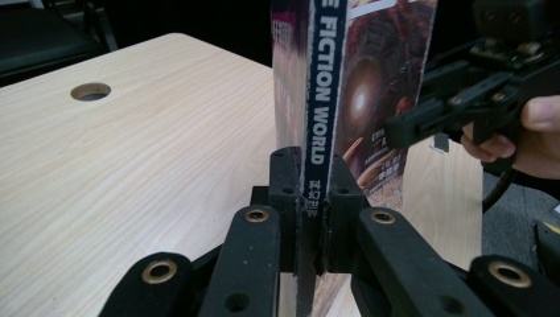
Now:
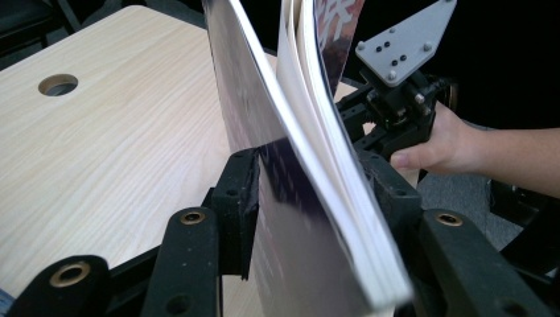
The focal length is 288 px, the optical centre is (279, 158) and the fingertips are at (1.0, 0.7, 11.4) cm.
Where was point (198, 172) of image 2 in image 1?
[226, 187]
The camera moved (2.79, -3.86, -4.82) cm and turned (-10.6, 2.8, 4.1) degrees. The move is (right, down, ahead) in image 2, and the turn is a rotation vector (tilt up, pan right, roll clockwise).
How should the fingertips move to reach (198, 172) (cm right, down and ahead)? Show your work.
Same point in image 1: (226, 187)
Lens distortion: small
Corrected for the turn = (226, 187) rotated by (10.6, -2.8, -4.1) degrees = (212, 138)
Shift in y = 138 - 172 = -34 px
Pixels from centre = 138 - 158 = -20 px
Depth = (focal length * move down - pixels from centre * move ahead) / shift = (288 * (-3.86) - (-20) * (-4.82)) / (-34) = (-1111.68 - 96.4) / (-34) = -1208.08 / (-34) = 35.5 cm
Right of the camera = (x - centre x) * depth / focal length = (198 - 279) * 35.5 / 288 = -10.0 cm
Down from the camera = (y - centre y) * depth / focal length = (172 - 158) * 35.5 / 288 = 1.7 cm
Offset = (right, down, depth) - fingertips = (-10.0, 1.7, 35.5) - (1.0, 0.7, 11.4) = (-11.0, 1.0, 24.1) cm
Between the fingers? no
